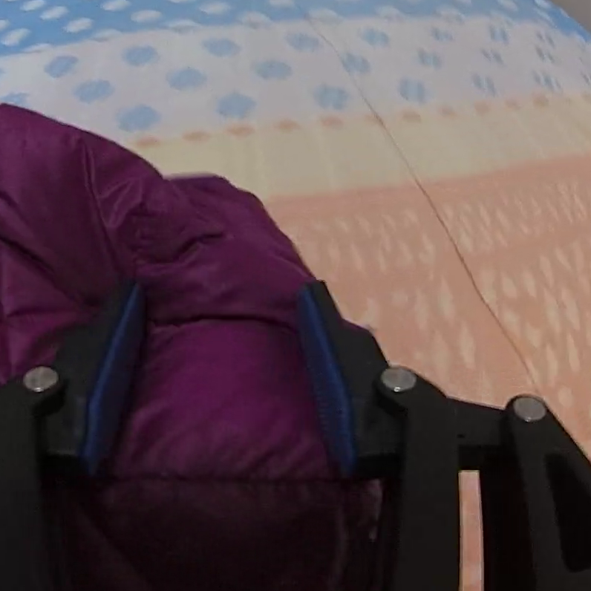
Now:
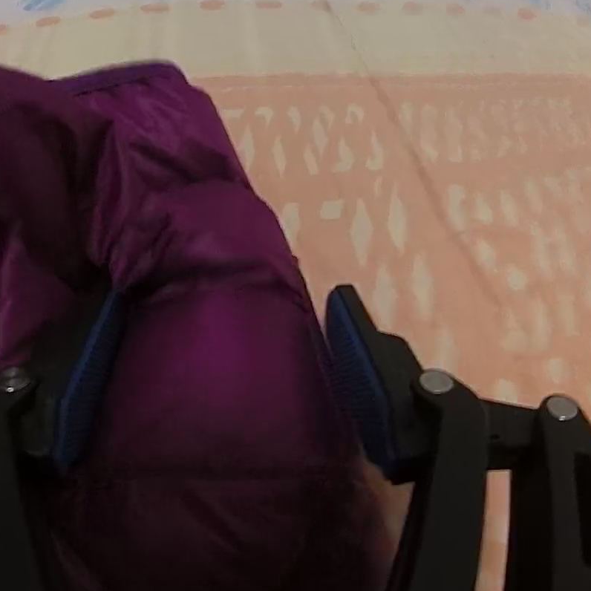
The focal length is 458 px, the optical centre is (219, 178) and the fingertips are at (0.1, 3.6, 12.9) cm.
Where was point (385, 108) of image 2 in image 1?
[432, 210]
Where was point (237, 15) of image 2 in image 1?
[311, 135]
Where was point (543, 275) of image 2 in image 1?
[553, 329]
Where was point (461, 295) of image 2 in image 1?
[494, 350]
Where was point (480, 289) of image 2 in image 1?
[507, 345]
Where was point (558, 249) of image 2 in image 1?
[565, 308]
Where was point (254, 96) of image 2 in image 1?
[333, 210]
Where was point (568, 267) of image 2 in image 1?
[572, 321]
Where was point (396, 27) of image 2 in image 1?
[433, 133]
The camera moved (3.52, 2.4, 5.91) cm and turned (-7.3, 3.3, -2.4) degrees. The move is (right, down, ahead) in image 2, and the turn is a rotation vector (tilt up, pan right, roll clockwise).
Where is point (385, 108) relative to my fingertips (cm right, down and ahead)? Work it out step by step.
Same point in image 1: (432, 210)
Lens distortion: too large to triangulate
Depth ≈ 19.7 cm
Right of the camera ≈ 7.6 cm
Down from the camera ≈ -3.2 cm
From the fingertips = (right, down, depth) − fingertips = (7.6, -3.2, 19.7) − (0.1, 3.6, 12.9) = (7.5, -6.8, 6.8) cm
Between the fingers? no
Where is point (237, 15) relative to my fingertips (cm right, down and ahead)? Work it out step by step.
Same point in image 1: (311, 135)
Lens distortion: too large to triangulate
Depth ≈ 24.3 cm
Right of the camera ≈ 1.0 cm
Down from the camera ≈ -9.0 cm
From the fingertips = (right, down, depth) − fingertips = (1.0, -9.0, 24.3) − (0.1, 3.6, 12.9) = (0.9, -12.6, 11.4) cm
Between the fingers? no
